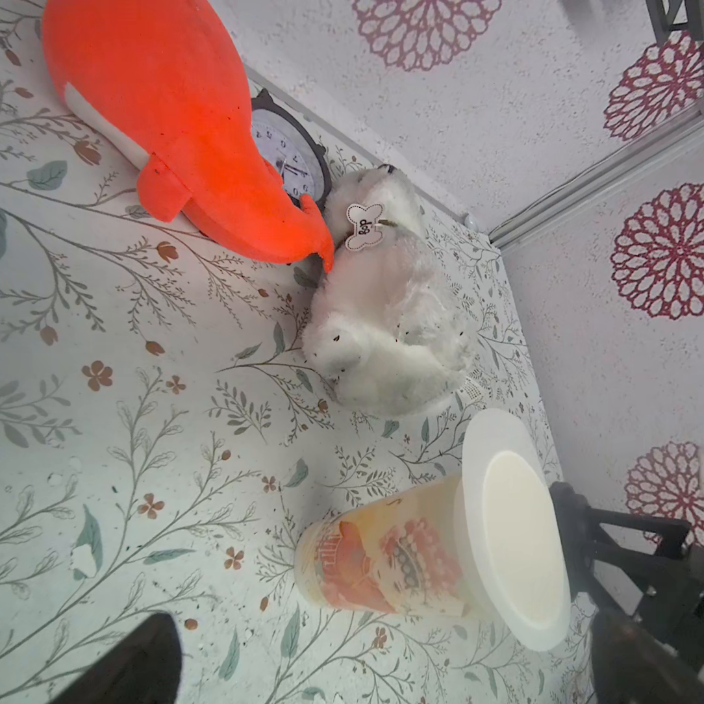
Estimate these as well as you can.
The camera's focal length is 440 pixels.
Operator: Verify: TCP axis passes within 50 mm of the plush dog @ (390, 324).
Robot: yes
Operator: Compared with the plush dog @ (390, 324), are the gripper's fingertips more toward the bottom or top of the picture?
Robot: The gripper's fingertips are nearer the bottom of the picture than the plush dog @ (390, 324).
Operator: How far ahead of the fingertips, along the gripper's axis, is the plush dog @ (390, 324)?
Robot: Around 24.7 cm to go.
